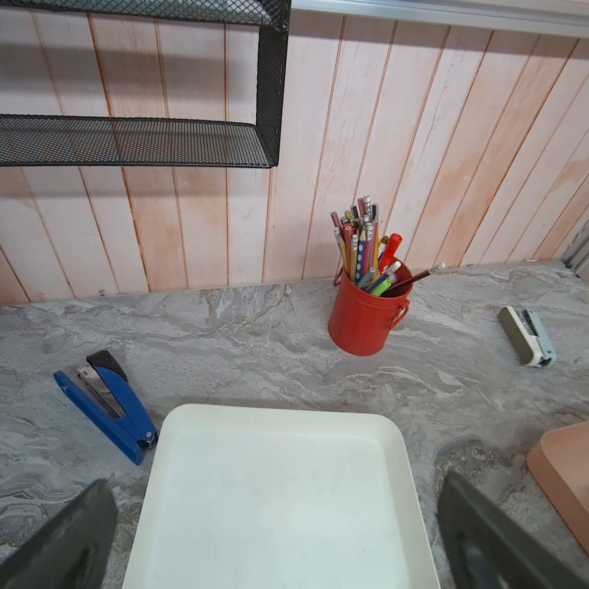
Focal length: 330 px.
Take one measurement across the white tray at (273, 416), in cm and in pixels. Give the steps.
Actual span ≈ 27.1 cm
Opposite edges: (145, 496), (417, 496)
Span in pixels = 417 - 145 = 272 px
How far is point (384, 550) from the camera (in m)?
0.33
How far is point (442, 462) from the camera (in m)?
0.39
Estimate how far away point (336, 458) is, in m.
0.38
